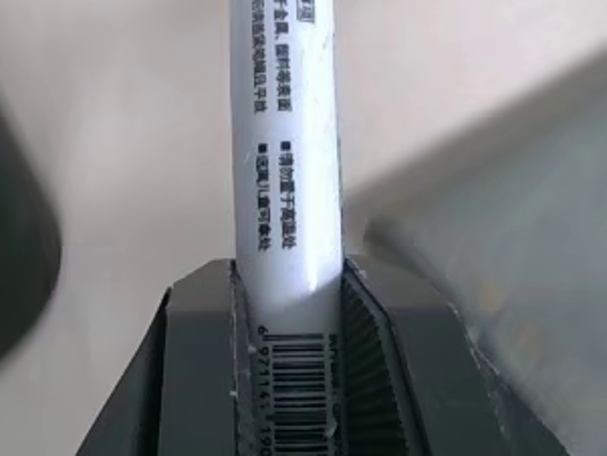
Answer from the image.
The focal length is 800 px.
Question: The surface at (597, 295) and the marker at (281, 114): which of them is farther from the lens?
Answer: surface at (597, 295)

Question: How far back from the lens is the surface at (299, 400), in metres? No need to be exact. Digits only.
Answer: 0.09

Question: distance camera the surface at (232, 3)
In metres, please. No need to be exact. Digits only.
Answer: 0.11

